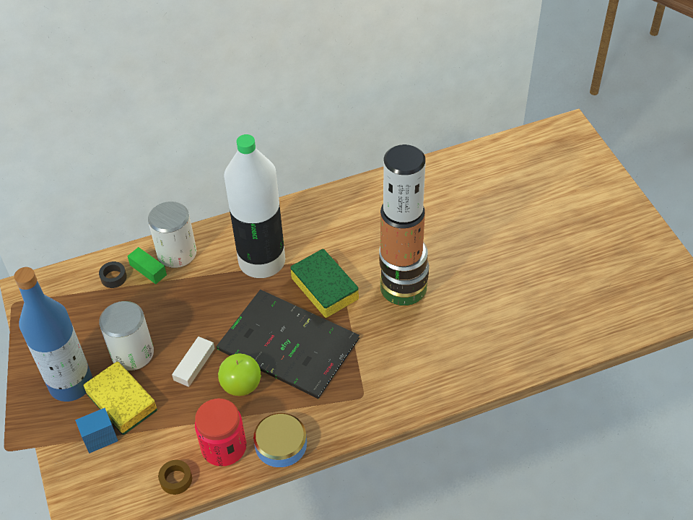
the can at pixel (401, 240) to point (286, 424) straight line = 0.4 m.
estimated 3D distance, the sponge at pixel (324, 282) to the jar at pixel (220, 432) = 0.4 m.
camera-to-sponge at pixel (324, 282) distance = 1.9 m.
